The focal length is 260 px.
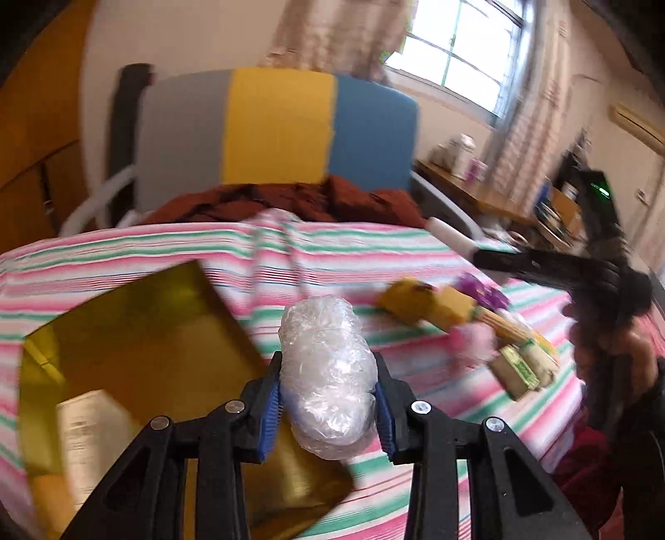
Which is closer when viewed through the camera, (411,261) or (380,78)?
(411,261)

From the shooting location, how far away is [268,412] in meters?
0.078

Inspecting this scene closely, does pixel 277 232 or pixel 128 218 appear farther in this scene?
pixel 128 218

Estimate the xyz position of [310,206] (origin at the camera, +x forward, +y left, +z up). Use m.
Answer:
(0.736, 0.049, 0.250)

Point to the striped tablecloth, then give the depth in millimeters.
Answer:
(353, 245), 439 millimeters

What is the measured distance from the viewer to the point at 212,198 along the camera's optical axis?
1.918ft

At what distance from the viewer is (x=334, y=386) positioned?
8.8cm

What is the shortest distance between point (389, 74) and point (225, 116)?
0.854 metres

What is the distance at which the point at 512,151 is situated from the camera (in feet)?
3.574

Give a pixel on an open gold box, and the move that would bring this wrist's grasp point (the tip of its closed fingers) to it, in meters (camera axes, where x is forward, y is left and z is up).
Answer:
(137, 357), offset (0.084, 0.204, -0.039)

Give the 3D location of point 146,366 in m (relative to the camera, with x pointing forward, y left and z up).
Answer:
(0.211, 0.189, -0.081)

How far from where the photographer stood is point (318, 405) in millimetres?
84

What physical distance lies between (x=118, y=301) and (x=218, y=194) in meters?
0.455

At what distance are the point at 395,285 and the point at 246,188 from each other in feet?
1.602

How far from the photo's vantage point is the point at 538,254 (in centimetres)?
13.2

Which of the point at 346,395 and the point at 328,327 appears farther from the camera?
the point at 328,327

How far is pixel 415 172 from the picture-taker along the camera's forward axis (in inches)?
49.27

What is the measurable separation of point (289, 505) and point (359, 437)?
5.61 inches

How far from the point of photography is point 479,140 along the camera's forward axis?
119.6 cm
